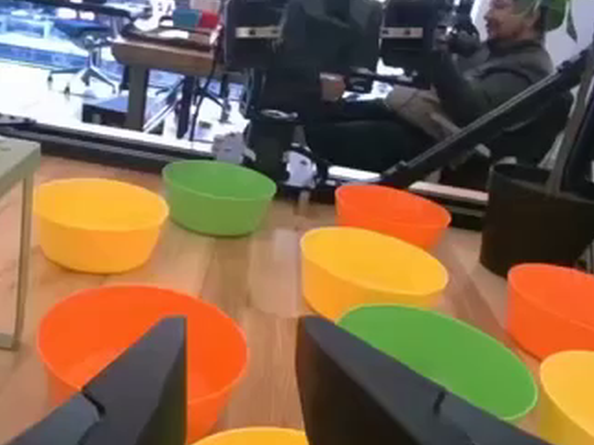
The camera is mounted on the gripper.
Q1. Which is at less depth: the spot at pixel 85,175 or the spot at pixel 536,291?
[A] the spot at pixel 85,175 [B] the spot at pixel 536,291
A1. [B]

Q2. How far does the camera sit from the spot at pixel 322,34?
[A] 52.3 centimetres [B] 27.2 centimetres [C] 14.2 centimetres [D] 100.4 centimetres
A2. [A]

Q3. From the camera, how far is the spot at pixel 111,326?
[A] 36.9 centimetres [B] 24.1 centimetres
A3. [A]

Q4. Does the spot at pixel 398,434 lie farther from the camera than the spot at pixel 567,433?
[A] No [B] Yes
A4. [A]

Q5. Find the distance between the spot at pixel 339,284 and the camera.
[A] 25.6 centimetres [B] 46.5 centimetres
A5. [B]

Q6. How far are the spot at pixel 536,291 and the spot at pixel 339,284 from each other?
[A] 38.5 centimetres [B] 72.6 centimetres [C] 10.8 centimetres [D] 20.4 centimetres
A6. [D]

